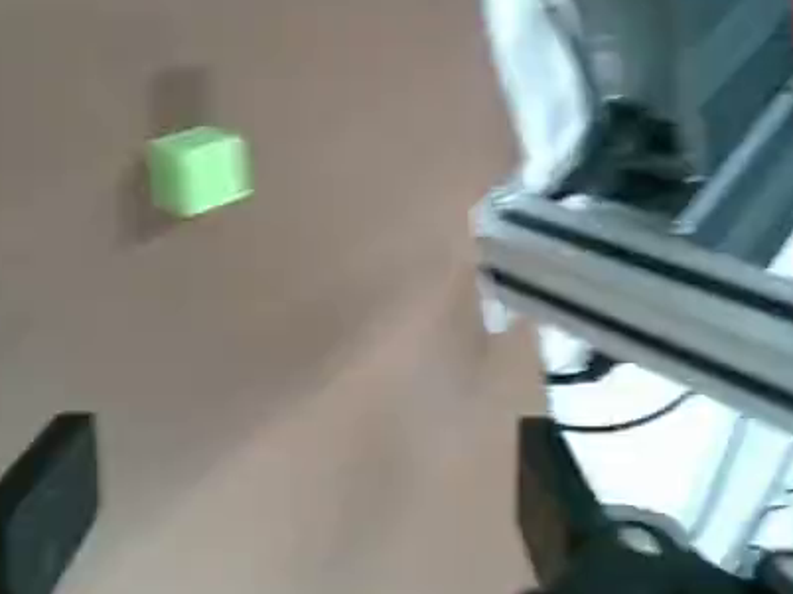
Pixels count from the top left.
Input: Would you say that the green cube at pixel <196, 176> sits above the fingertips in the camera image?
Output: Yes.
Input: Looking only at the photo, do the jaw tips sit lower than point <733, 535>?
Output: No.
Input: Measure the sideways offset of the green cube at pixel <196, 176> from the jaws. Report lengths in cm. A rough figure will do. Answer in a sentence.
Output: The lateral shift required before the jaws line up with the green cube at pixel <196, 176> is 4 centimeters to the left.
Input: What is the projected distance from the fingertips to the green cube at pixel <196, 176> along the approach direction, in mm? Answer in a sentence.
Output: Moving straight along its axis, the tool tip reaches the level of the green cube at pixel <196, 176> after 71 millimeters.
